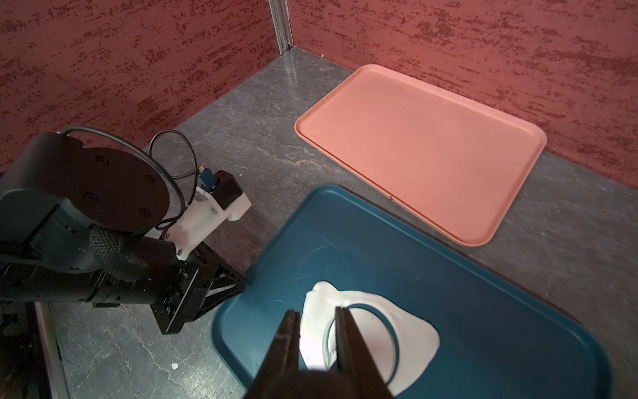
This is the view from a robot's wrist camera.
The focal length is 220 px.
> How long is it, the bare pink tray seen at (444, 153)? A rough figure will do.
383 mm
> Give me the range from the camera to the bare pink tray seen at (444, 153). A rough figure will do.
392 mm
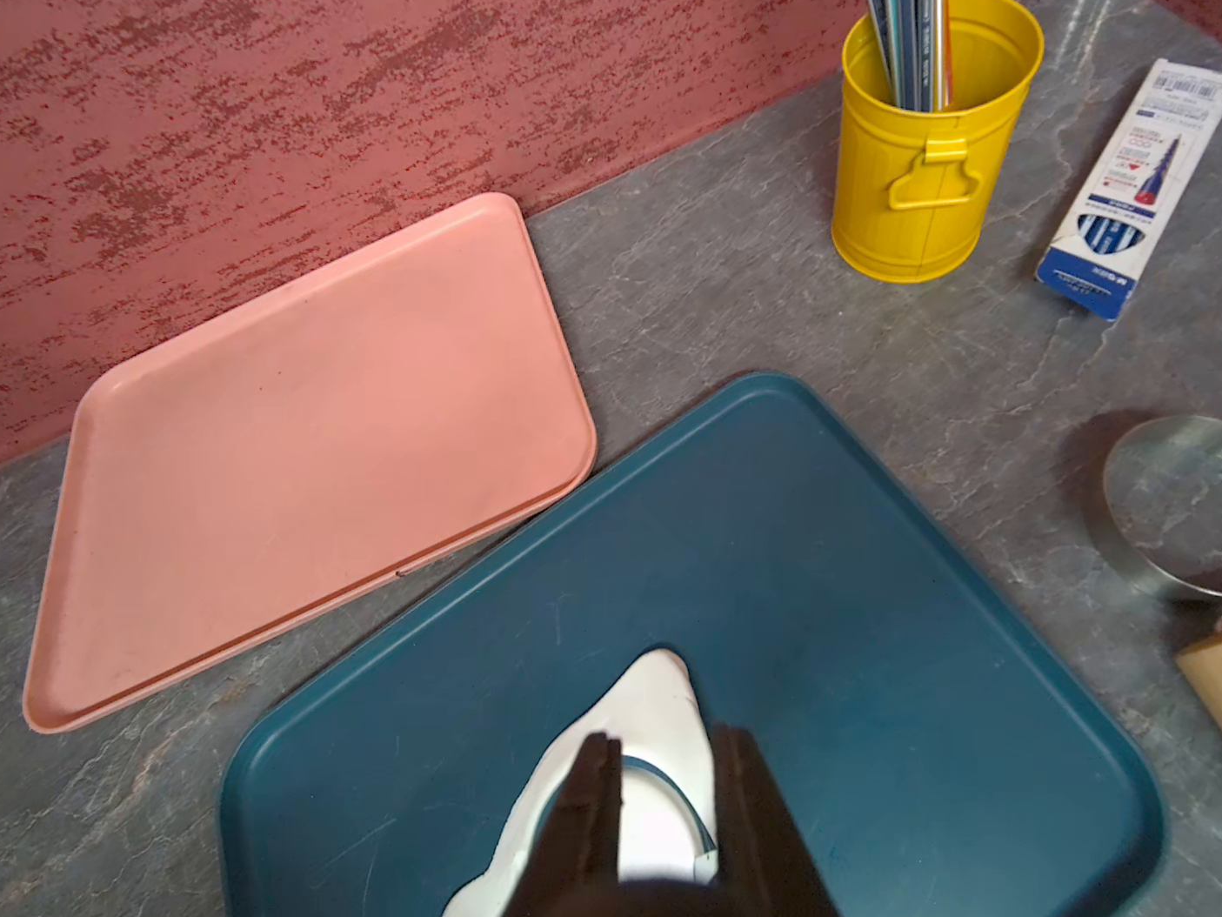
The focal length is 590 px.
> Give me the range from the camera to the tray seen at (350, 427). A rough figure will do.
409 mm
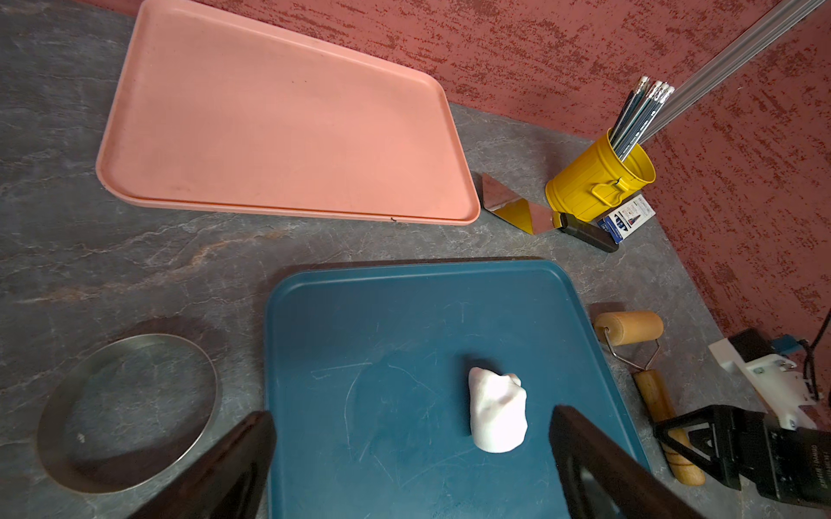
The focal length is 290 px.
> Give me the range from the camera to the blue tray seen at (379, 336). A rough figure will do.
272 mm
